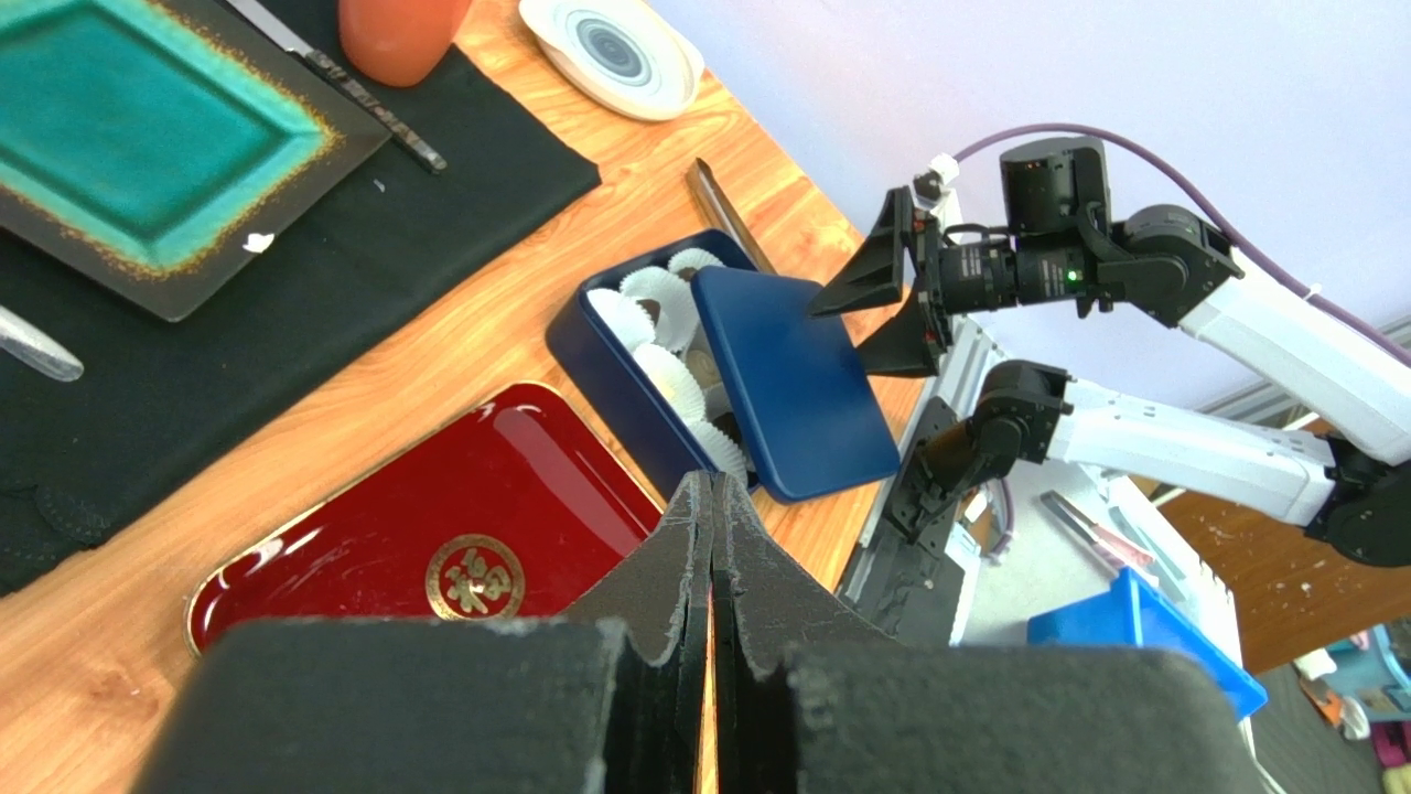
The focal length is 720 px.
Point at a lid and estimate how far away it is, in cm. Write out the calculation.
Position in the image: (810, 417)
Edge pixels: (748, 270), (840, 490)
Apparent size = sqrt((840 - 748)**2 + (490 - 270)**2) = 238 px
True size ~ 18.5 cm
Depth = focal length * true size / apparent size = 720 * 18.5 / 238 = 56.0 cm
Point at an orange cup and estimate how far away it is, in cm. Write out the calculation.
Position in the image: (413, 47)
Edge pixels: (341, 43), (451, 43)
Apparent size = 451 - 341 = 110 px
True size ~ 7.5 cm
Depth = focal length * true size / apparent size = 720 * 7.5 / 110 = 49.1 cm
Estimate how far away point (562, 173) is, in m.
0.583
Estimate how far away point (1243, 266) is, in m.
0.495
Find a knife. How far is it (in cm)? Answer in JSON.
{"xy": [335, 75], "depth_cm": 49.8}
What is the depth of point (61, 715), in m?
0.281
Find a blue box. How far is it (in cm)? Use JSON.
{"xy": [1129, 615], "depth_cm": 59.5}
